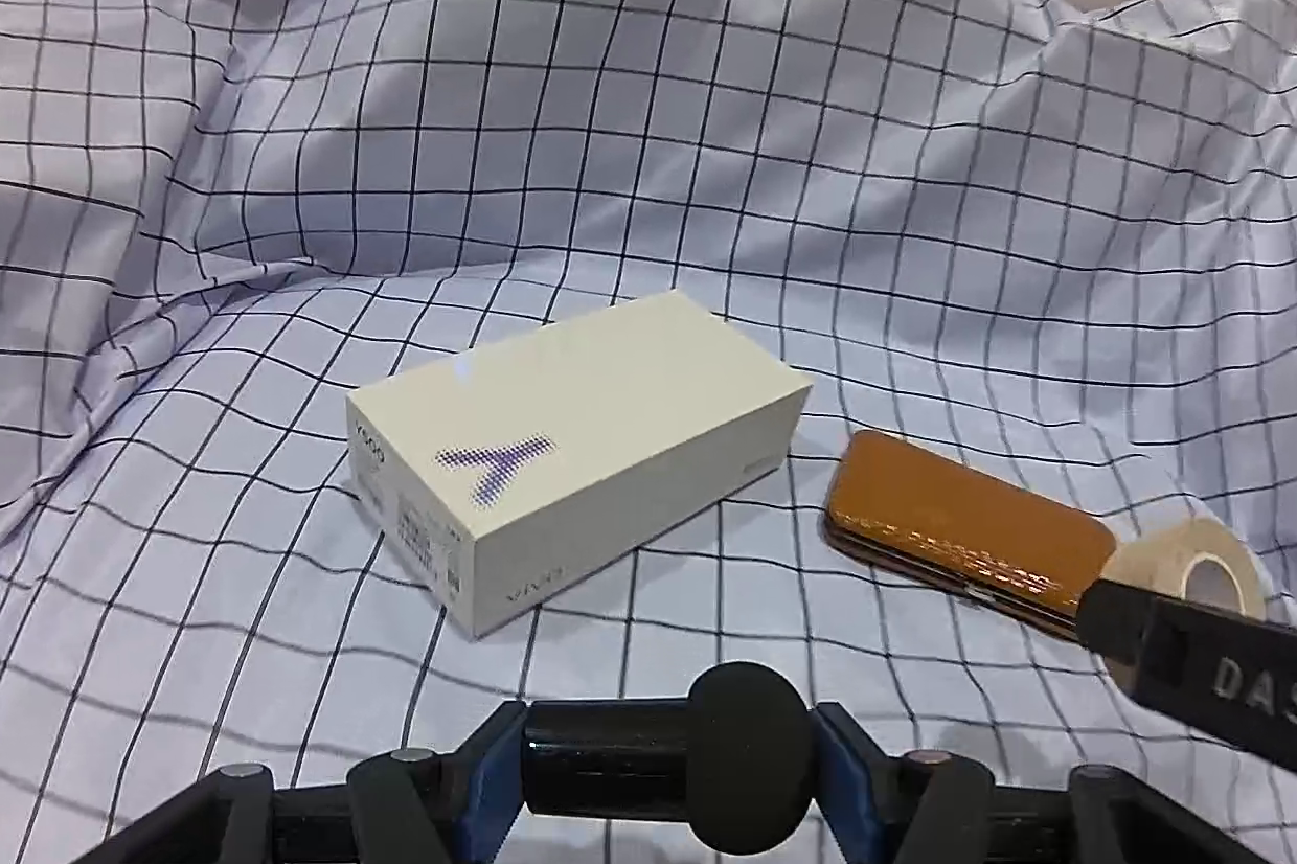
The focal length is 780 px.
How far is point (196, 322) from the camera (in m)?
0.363
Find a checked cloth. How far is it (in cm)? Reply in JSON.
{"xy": [775, 171], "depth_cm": 44.6}
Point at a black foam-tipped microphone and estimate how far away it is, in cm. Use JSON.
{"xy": [670, 772], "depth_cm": 13.1}
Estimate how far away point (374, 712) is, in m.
0.240
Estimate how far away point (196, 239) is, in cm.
38.8
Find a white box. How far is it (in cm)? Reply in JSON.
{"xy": [582, 474], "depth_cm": 26.6}
